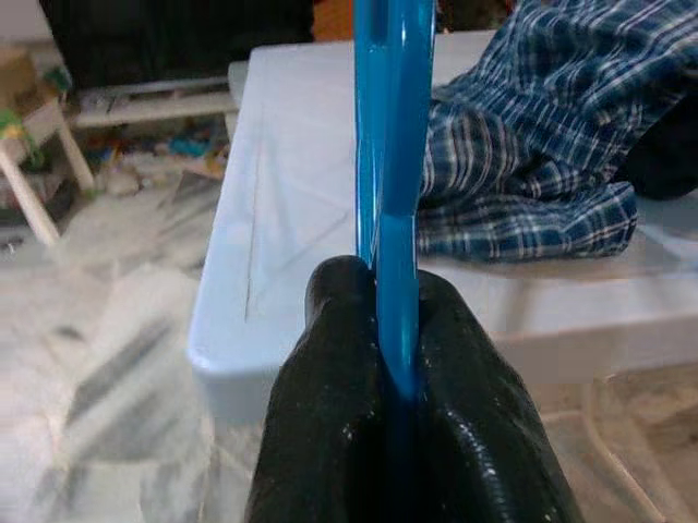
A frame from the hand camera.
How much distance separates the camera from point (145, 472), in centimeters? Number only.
92.7
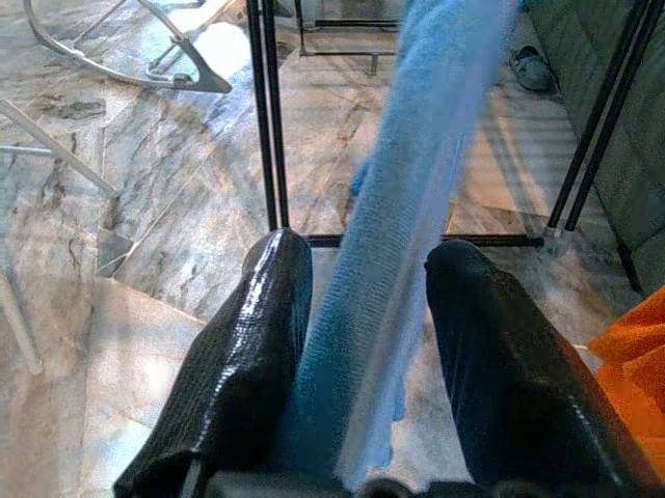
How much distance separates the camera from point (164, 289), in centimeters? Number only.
86.5
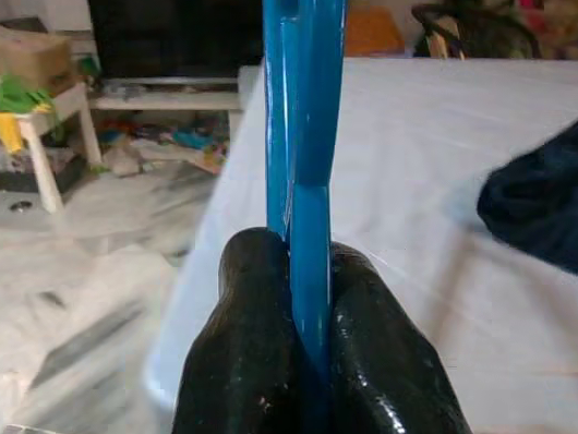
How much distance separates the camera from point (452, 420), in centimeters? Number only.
5.7
